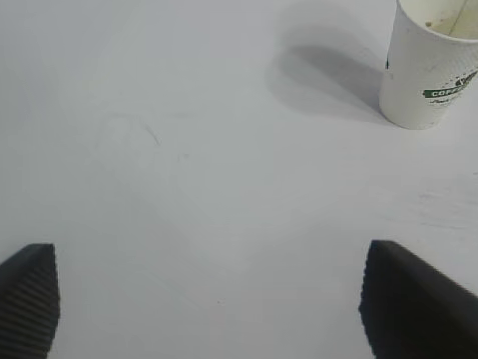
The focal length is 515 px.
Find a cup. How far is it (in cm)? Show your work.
Location: (444, 50)
Opposite edges: (395, 12), (475, 77)
Apparent span = √((475 - 395)² + (77 - 12)²) = 103 px
True span ≈ 8.2 cm
Depth = focal length × true span / apparent span = 515 × 8.2 / 103 = 41.0 cm
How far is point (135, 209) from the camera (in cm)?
42.3
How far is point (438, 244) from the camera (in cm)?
40.4
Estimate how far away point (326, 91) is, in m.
0.504
